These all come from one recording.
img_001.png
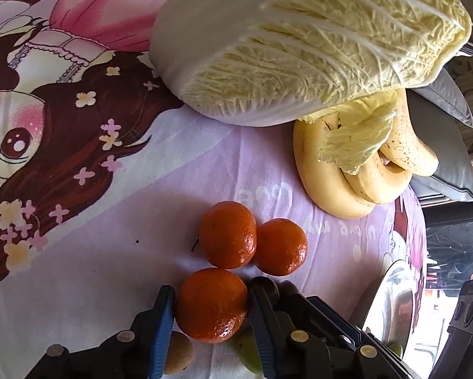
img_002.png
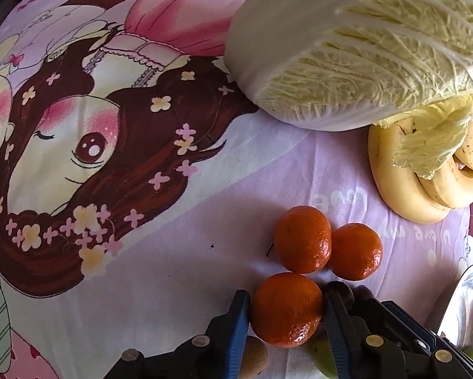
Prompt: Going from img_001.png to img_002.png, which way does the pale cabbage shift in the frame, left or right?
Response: right

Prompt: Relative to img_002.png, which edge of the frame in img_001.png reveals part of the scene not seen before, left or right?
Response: right

